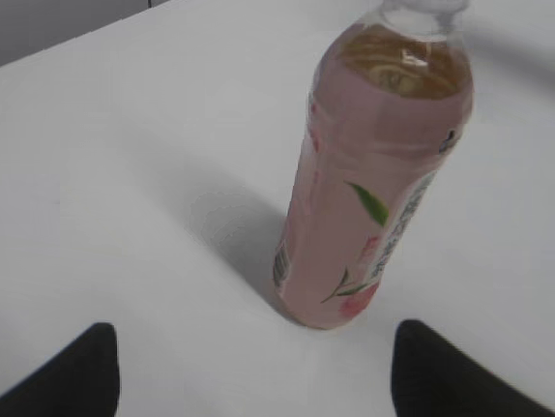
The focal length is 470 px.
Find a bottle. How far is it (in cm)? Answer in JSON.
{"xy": [372, 184], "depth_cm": 19.4}
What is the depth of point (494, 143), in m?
0.421
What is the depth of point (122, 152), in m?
0.383
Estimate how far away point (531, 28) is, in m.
0.558
